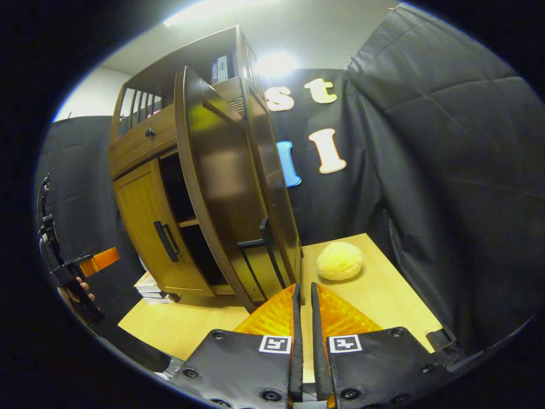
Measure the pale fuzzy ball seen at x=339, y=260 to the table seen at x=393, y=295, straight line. 229 millimeters
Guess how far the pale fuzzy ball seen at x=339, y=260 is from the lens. 555 millimeters
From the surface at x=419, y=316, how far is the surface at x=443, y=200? 523 millimeters
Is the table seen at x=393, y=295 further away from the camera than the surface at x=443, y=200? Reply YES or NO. NO
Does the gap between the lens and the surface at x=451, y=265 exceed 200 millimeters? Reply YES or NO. YES
